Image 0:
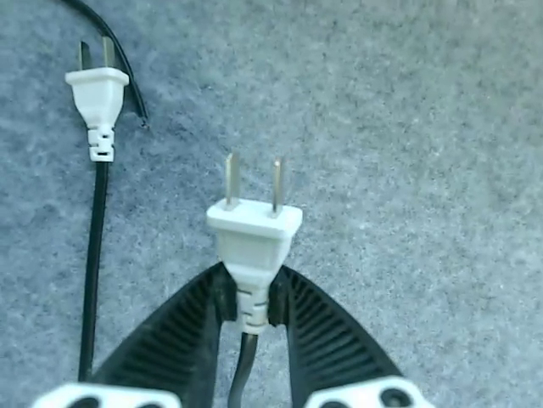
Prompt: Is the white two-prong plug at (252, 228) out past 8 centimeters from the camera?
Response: Yes.

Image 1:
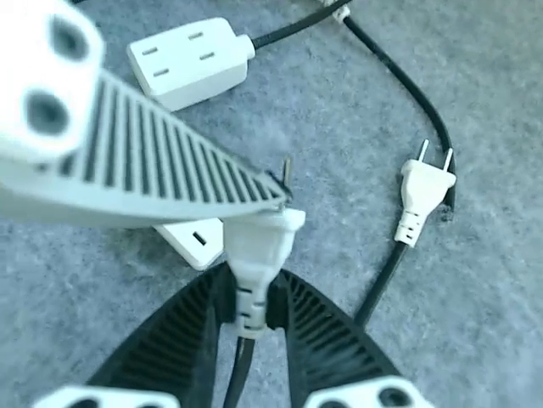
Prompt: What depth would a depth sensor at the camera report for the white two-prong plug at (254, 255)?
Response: 10.7 centimeters.

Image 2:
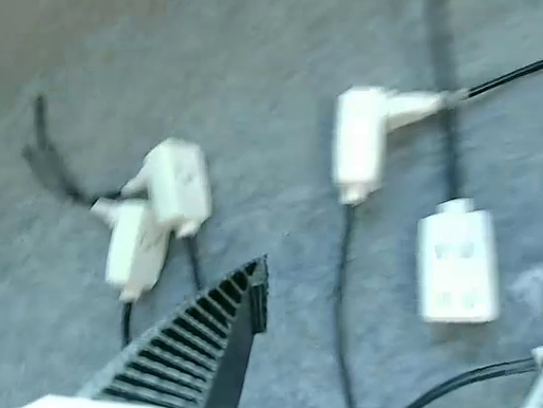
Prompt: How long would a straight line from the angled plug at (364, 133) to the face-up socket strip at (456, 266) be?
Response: 8.4 centimeters.

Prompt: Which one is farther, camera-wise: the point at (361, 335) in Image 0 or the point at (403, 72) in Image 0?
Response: The point at (403, 72) in Image 0.

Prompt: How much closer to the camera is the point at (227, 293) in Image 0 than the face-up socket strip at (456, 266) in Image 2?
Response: 11.5 centimeters.

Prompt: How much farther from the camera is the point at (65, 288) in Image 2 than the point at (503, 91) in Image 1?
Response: 15.9 centimeters.

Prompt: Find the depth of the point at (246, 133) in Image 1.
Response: 18.8 centimeters.

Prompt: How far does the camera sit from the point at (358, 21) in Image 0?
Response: 19.7 centimeters.

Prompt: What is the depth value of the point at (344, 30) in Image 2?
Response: 32.3 centimeters.

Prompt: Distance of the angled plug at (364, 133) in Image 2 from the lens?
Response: 25.8 centimeters.

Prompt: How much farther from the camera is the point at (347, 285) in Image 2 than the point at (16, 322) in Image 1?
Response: 11.3 centimeters.

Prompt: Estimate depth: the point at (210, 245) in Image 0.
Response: 17.9 centimeters.

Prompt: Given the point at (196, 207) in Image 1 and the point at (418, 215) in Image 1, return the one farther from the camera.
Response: The point at (418, 215) in Image 1.

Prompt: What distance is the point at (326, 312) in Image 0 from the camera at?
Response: 10.2 centimeters.

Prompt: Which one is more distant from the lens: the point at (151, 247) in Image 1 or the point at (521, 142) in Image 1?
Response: The point at (521, 142) in Image 1.

